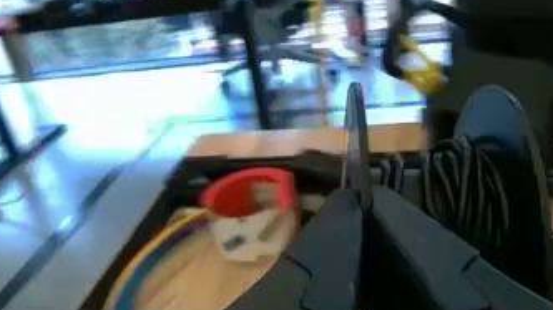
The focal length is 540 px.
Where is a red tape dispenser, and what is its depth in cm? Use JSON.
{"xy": [251, 199], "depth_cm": 55.3}
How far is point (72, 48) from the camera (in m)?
3.723
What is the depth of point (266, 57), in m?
2.571
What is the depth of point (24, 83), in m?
3.698
